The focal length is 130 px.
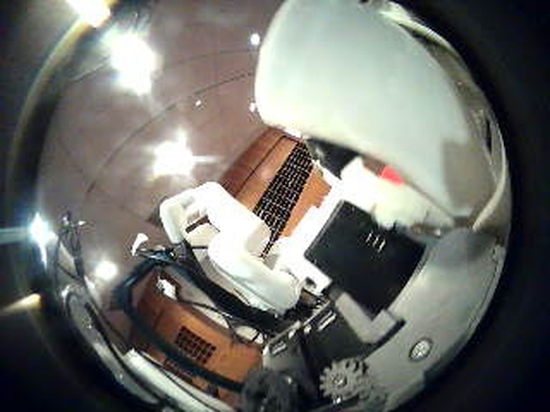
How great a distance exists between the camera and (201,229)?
376 millimetres

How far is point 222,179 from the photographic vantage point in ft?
12.31

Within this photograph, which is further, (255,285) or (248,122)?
(248,122)

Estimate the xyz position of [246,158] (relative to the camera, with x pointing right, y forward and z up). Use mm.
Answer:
(-846, 4097, 1438)

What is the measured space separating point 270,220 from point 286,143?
2.92 metres

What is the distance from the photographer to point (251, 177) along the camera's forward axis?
383.1 cm

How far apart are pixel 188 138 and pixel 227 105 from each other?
4.007 feet

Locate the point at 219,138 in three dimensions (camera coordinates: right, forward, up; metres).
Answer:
(-1.348, 2.951, 1.634)

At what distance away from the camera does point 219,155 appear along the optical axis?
3.30m

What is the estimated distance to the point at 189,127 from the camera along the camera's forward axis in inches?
82.33

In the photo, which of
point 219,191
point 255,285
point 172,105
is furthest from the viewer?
point 172,105

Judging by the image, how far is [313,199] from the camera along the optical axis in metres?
3.49

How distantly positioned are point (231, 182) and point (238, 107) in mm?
2101

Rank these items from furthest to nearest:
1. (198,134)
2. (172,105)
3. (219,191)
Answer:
(198,134)
(172,105)
(219,191)

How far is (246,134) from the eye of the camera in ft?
12.54

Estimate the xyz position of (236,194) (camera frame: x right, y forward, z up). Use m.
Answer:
(-1.010, 3.564, 0.221)

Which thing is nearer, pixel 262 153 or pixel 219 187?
pixel 219 187

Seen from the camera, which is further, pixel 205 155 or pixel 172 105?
pixel 205 155

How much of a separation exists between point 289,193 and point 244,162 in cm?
174.1

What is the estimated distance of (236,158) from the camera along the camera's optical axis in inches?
158.47

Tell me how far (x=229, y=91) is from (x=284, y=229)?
11.583 ft

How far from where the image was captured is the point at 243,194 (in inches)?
140.68

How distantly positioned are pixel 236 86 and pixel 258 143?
2189 millimetres
